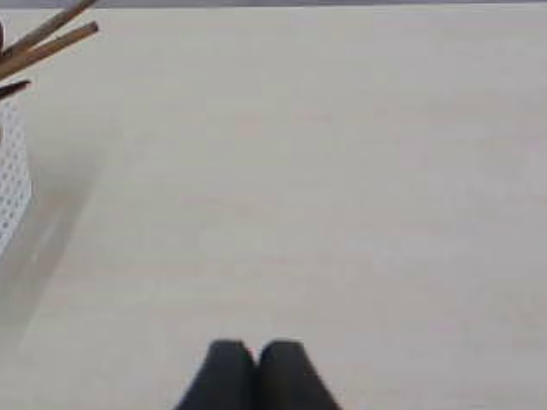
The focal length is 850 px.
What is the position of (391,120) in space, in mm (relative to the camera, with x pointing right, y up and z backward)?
(72, 51, -524)

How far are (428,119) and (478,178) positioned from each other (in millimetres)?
68

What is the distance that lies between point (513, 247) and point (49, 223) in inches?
9.36

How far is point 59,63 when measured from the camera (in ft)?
2.011

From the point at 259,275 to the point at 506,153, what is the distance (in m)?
0.169

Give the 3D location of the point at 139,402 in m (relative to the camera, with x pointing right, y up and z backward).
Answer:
(-0.055, -0.080, -0.349)

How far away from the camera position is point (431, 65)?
58.1 cm

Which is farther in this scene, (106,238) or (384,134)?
(384,134)

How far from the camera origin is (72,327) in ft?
1.269

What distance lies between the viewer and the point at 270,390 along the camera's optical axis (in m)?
0.100

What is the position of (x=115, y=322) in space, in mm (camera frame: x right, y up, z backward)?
(-72, -54, -389)

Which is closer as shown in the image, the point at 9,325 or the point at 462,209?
the point at 9,325

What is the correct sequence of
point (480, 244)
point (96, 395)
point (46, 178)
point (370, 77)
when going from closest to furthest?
point (96, 395)
point (480, 244)
point (46, 178)
point (370, 77)

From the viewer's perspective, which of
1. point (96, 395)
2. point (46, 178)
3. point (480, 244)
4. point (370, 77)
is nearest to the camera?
point (96, 395)

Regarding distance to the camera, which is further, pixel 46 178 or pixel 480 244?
pixel 46 178

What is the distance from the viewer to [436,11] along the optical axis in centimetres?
65.3

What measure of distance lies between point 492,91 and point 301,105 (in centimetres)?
12.1

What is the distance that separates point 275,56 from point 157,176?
0.164m

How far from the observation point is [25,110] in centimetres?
55.7

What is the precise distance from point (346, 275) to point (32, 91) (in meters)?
0.286

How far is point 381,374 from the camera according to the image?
1.173 ft

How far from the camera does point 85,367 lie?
1.203 ft

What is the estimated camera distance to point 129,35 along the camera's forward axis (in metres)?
0.646
